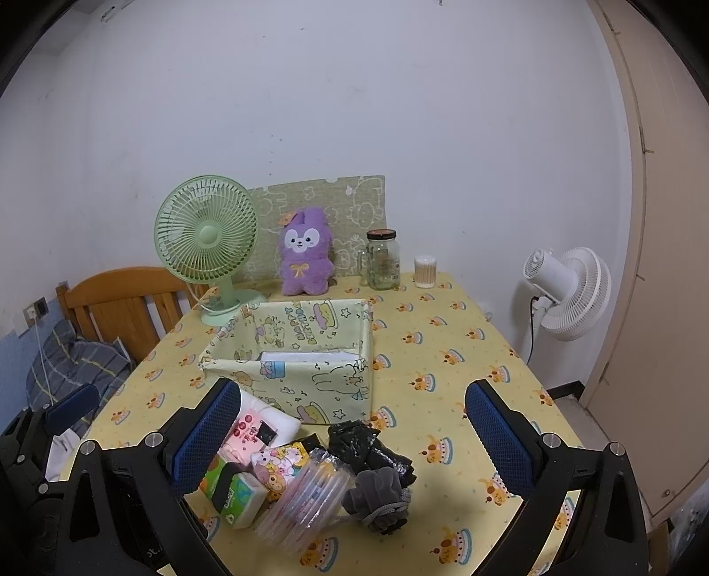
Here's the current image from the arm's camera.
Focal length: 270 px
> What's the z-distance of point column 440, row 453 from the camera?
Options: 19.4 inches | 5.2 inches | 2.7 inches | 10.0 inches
10.0 inches
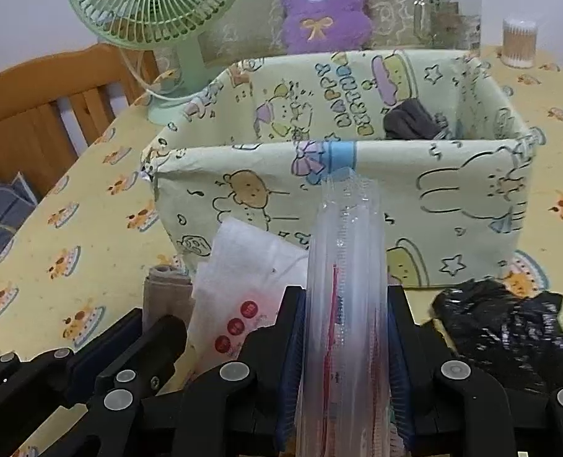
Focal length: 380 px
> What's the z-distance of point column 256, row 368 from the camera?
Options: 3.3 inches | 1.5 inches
3.3 inches
